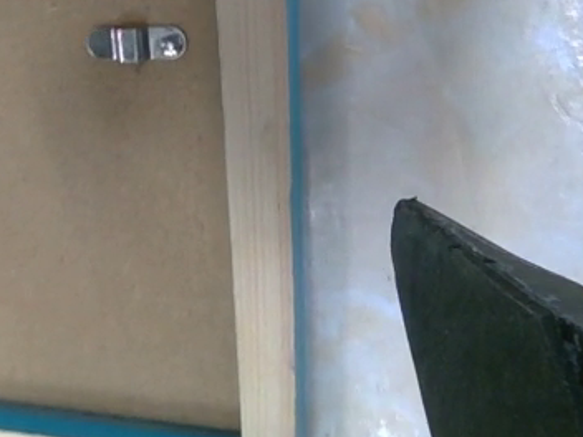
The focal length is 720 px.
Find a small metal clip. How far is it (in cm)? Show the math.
Pixel: (121, 43)
Opposite edges: (86, 44), (186, 44)
Size in pixels = 186 − 86 = 100 px
True size ≈ 2.5 cm
Distance = focal length × true size ÷ size in pixels = 720 × 2.5 ÷ 100 = 18.0 cm
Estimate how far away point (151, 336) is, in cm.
20.4
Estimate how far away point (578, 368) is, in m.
0.078
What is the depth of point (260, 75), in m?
0.155
